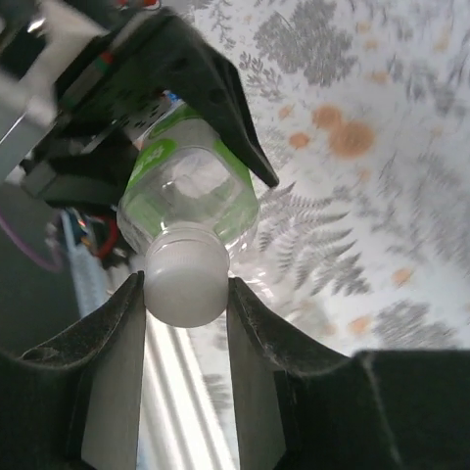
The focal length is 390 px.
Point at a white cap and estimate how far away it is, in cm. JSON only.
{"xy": [186, 284], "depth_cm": 13.6}
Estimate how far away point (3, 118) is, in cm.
11.4
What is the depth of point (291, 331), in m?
0.090
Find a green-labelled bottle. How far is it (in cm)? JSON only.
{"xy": [189, 187], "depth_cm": 17.2}
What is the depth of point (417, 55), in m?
0.403
